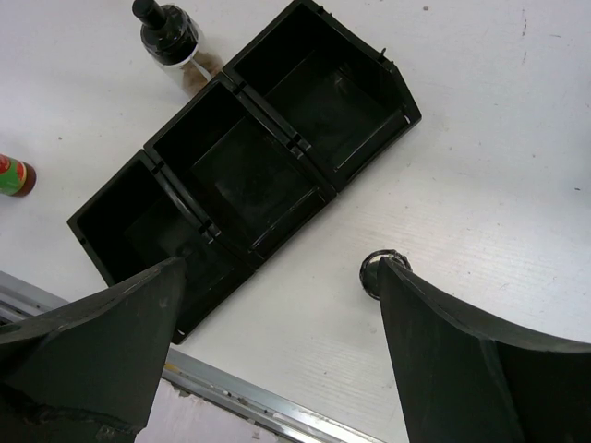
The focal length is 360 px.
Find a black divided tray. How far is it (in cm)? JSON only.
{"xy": [308, 103], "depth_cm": 44.3}
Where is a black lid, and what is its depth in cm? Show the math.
Position in the image: (169, 32)
Endpoints: (141, 36), (191, 20)
Apparent size = sqrt((191 - 141)^2 + (36 - 20)^2) = 52 px
True size: about 5.4 cm
Distance from the camera = focal length * true size / apparent size = 360 * 5.4 / 52 = 37.4 cm
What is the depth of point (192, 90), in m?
0.451
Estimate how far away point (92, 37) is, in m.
0.549
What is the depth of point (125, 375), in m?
0.099
